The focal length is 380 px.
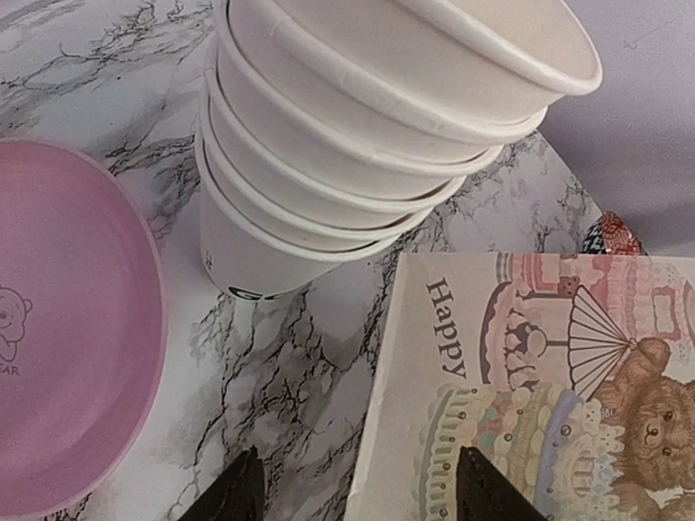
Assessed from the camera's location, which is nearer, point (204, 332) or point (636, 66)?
point (204, 332)

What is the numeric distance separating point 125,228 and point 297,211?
133 mm

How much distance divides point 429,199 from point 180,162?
186mm

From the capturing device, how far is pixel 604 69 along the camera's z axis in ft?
1.322

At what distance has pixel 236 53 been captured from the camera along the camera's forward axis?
6.7cm

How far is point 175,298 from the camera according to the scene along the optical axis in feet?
0.652

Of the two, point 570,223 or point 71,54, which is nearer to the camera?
point 71,54

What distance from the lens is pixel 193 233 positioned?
215mm

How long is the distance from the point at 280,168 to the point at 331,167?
1.2 centimetres

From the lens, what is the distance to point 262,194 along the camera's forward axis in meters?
0.097

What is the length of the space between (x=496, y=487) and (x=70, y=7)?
413mm

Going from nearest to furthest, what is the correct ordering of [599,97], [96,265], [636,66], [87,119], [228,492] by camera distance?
1. [228,492]
2. [96,265]
3. [87,119]
4. [636,66]
5. [599,97]

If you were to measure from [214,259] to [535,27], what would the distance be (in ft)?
0.507

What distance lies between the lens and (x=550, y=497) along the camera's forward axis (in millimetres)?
107

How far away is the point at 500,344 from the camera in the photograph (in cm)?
15.0

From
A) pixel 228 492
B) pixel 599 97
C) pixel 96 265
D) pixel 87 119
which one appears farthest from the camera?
pixel 599 97

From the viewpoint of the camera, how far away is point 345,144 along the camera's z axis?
70 millimetres

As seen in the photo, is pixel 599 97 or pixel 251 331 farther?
pixel 599 97

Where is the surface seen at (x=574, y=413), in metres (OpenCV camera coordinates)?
(0.086, 0.058, 0.120)

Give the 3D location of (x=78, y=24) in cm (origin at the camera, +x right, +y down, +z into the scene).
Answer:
(-22.2, -19.6, 22.1)

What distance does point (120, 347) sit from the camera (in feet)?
0.557

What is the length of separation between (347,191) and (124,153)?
0.644 ft

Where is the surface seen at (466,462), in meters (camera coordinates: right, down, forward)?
(0.029, 0.050, 0.082)
